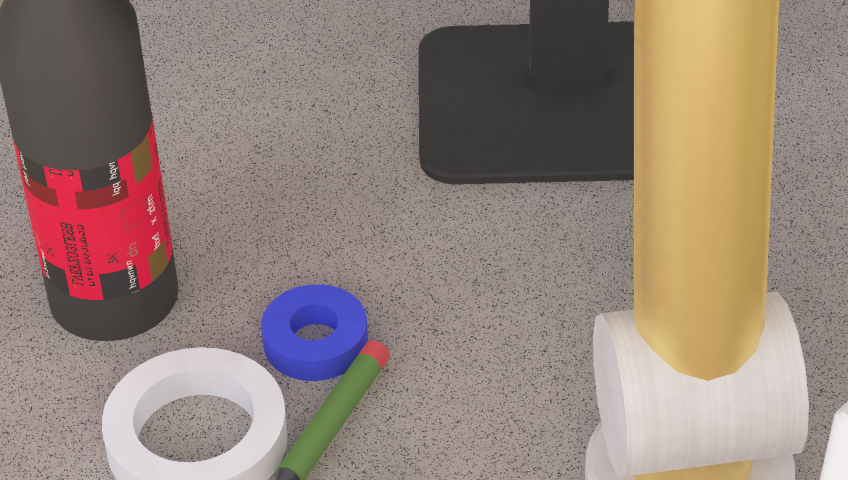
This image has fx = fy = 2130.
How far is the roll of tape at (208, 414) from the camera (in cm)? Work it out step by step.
Real size ≈ 11.5 cm
Endpoints: (103, 414), (285, 414)
Apparent size = 285 − 103 = 182 px
Distance = focal length × real size ÷ apparent size = 2130 × 11.5 ÷ 182 = 134.6 cm
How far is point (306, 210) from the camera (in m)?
1.50
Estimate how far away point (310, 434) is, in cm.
133.2
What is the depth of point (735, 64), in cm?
108.2
